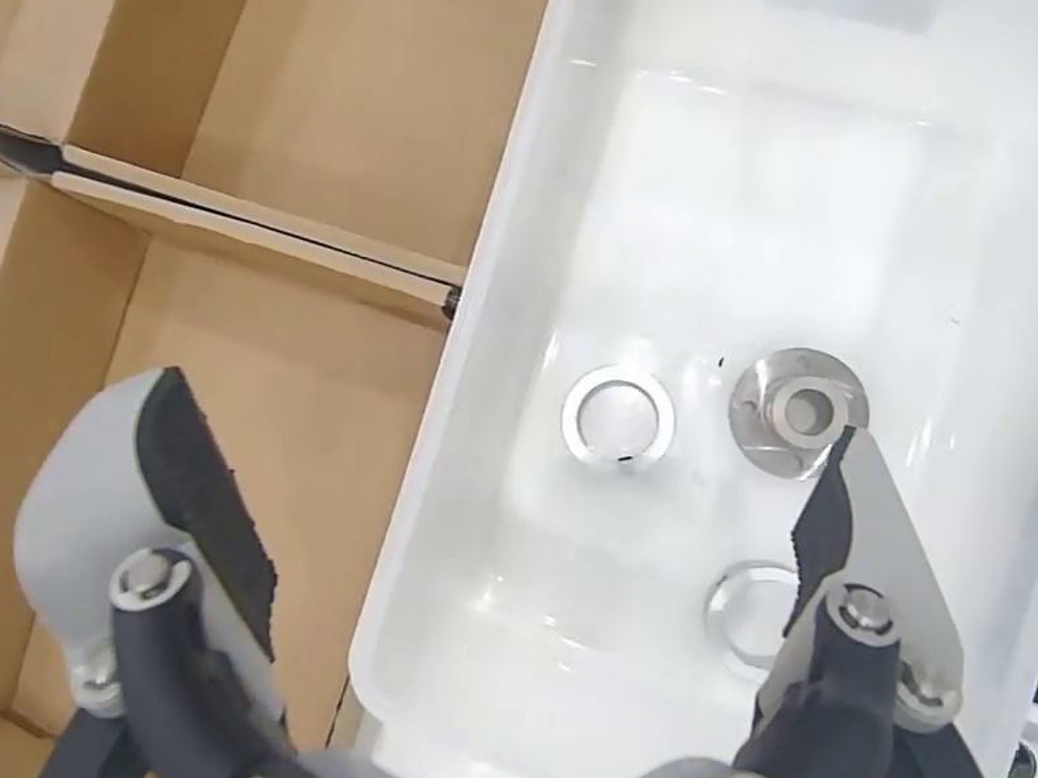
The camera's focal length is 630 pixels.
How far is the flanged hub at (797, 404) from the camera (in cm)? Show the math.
Actual size ≈ 5.6 cm
Edge pixels: (744, 454), (843, 363)
Size in pixels = √((843 − 744)² + (454 − 363)²) = 134 px
Depth = focal length × actual size / size in pixels = 630 × 5.6 / 134 = 26.3 cm
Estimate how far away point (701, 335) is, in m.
0.29
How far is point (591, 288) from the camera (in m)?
0.30
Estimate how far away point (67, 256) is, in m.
0.32
